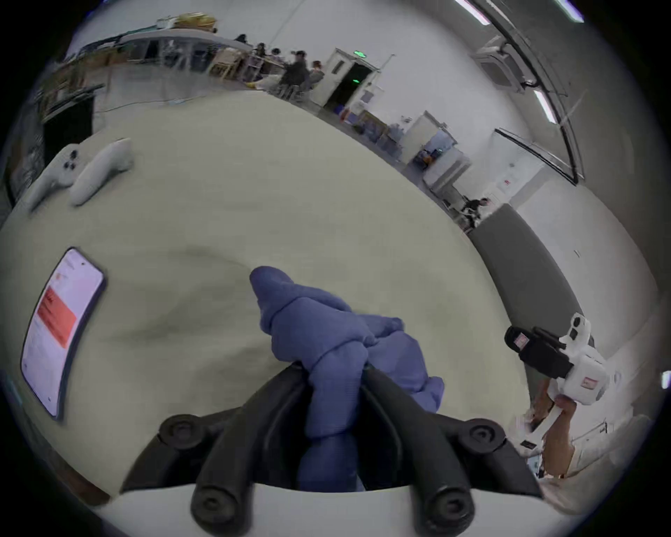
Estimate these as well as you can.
[INFO] depth of point (441, 236) (inches): 32.6
[INFO] point (276, 144) z distance from camera (inches): 17.4
[INFO] more distant of point (475, 266) / point (233, 154): point (475, 266)
[INFO] point (350, 138) camera distance (inches): 39.5
